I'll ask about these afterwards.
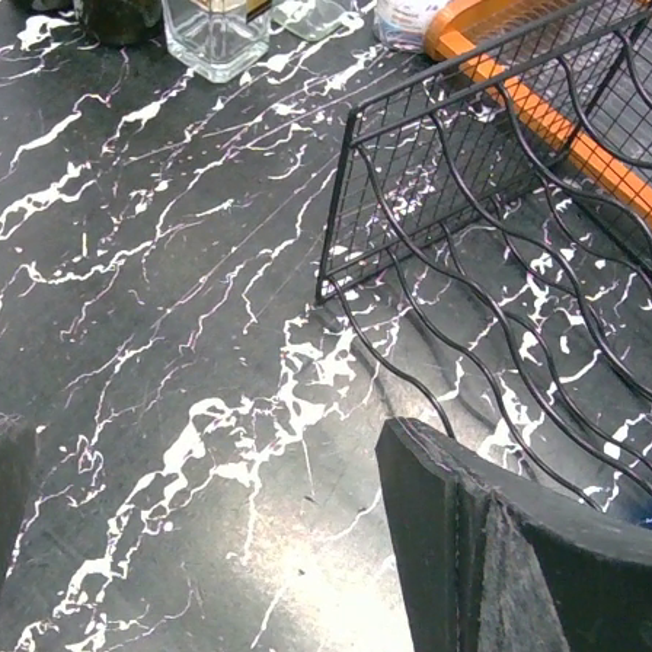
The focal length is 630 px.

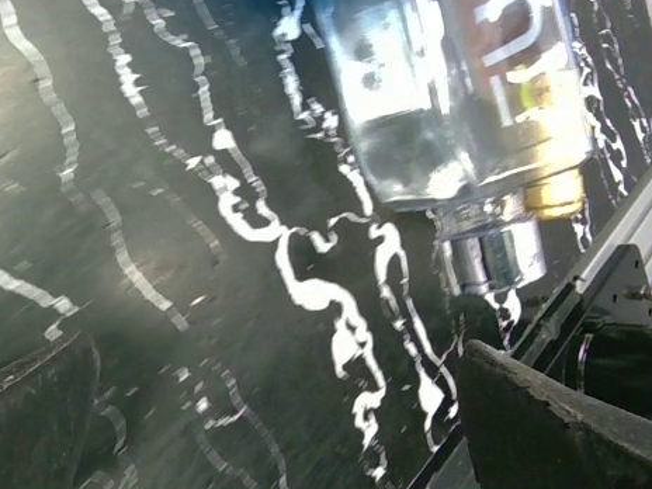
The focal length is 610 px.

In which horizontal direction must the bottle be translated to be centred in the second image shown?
Left.
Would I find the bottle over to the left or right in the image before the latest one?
Left.
